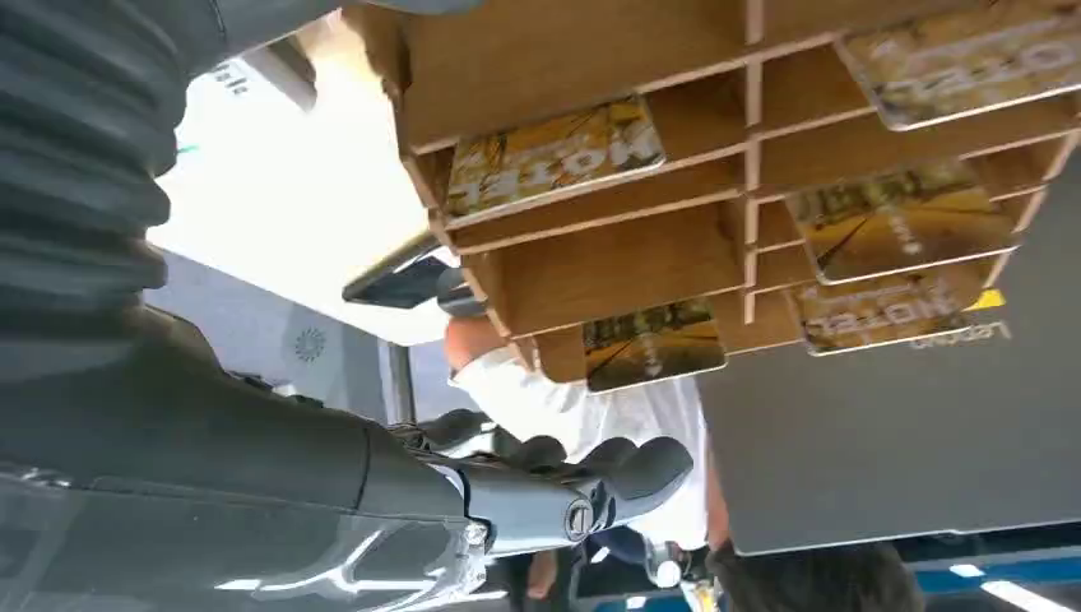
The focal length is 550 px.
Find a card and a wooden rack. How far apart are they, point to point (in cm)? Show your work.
Card: at (555, 156), depth: about 14.2 cm
Wooden rack: at (613, 262), depth: about 24.5 cm
Gap in the image plane: about 3.4 cm
Depth gap = 24.5 - 14.2 = 10.3 cm
Total distance = sqrt(gap in the image plane^2 + depth gap^2) = sqrt(3.4^2 + 10.3^2) = 10.8 cm
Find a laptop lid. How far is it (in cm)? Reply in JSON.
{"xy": [892, 435], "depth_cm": 36.3}
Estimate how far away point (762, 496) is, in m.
0.369
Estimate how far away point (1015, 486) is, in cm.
33.4
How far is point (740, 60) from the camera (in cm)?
14.9
